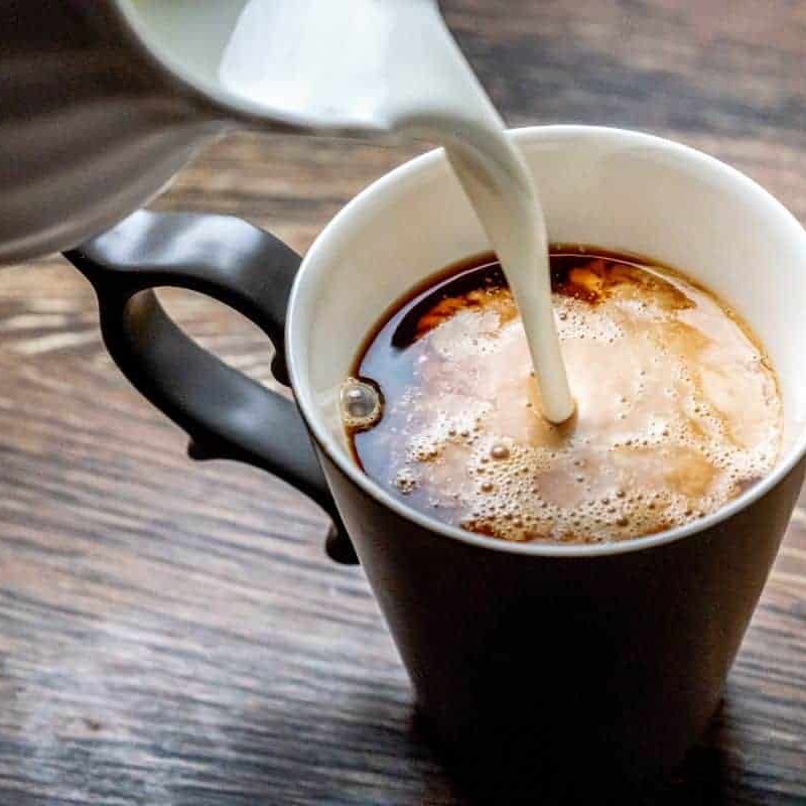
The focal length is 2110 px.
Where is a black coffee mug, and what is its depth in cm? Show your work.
Pixel: (453, 586)
Endpoints: (133, 218), (737, 635)
Size in the image = √((737 − 133)² + (635 − 218)²) = 734 px
Real size ≈ 12.0 cm
Distance from the camera = focal length × real size / size in the image = 2110 × 12.0 / 734 = 34.5 cm
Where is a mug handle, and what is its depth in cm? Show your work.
Pixel: (192, 368)
Endpoints: (132, 216), (340, 561)
Size in the image = √((340 − 132)² + (561 − 216)²) = 403 px
Real size ≈ 6.6 cm
Distance from the camera = focal length × real size / size in the image = 2110 × 6.6 / 403 = 34.6 cm
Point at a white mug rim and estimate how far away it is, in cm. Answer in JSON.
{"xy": [545, 550], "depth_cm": 30.6}
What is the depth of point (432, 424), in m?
0.366
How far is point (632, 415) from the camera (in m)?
0.364
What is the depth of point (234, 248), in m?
0.335
